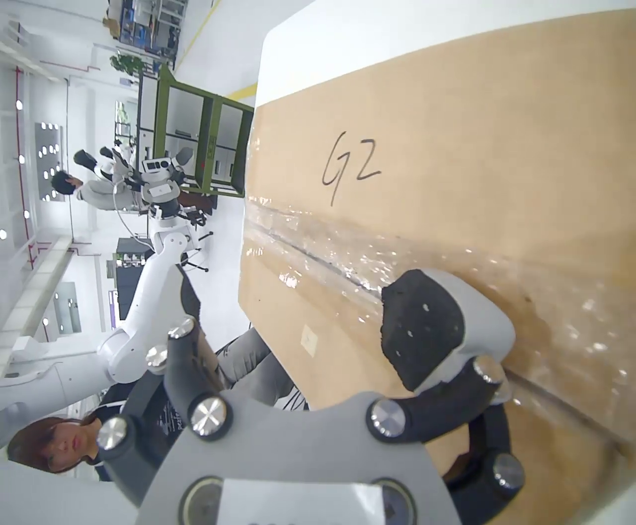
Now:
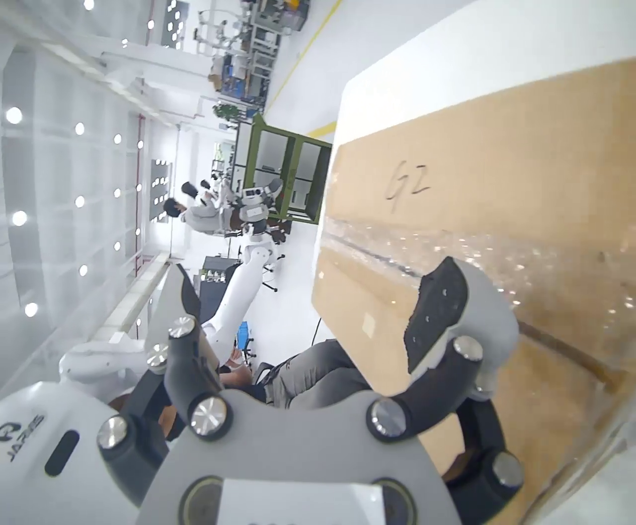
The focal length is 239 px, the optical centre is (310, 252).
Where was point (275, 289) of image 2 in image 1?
[206, 269]
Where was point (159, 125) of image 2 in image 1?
[42, 80]
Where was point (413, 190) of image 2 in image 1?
[359, 174]
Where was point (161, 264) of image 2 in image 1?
[62, 251]
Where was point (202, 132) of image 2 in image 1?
[99, 89]
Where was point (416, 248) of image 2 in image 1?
[364, 252]
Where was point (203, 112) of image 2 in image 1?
[98, 63]
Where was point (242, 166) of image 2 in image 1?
[149, 130]
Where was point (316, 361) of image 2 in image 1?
[254, 345]
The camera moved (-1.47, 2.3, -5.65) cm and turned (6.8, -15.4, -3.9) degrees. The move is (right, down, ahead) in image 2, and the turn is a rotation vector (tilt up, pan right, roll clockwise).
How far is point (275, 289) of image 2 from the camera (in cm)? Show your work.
In image 1: (206, 269)
Lens distortion: small
With the camera's turn undone = (206, 269) rotated by (-6.8, 15.4, 3.9) degrees = (273, 291)
Disparity in x = 273 - 275 = -2 px, too small to triangulate
Depth by eye ~ 354.2 cm
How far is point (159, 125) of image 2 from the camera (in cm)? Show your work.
In image 1: (42, 80)
Lens distortion: too large to triangulate
Depth by eye ~ 687.0 cm
